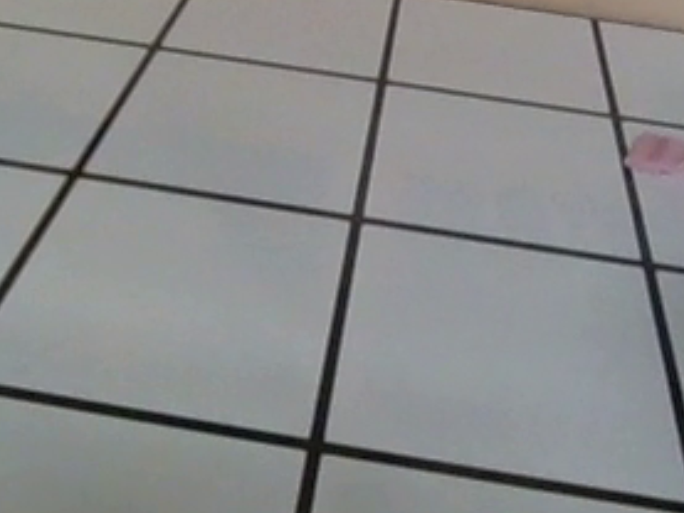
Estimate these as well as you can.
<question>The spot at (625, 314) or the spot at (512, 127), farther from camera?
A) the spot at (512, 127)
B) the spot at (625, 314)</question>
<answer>A</answer>
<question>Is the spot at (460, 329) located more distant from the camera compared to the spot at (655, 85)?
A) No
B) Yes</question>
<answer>A</answer>
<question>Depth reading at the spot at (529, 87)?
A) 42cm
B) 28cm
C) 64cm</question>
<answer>A</answer>
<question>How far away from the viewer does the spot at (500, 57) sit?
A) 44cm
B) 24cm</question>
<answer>A</answer>
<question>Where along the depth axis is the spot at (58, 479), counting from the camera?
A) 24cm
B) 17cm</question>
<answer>A</answer>
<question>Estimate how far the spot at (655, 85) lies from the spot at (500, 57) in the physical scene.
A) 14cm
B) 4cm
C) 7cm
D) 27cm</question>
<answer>C</answer>
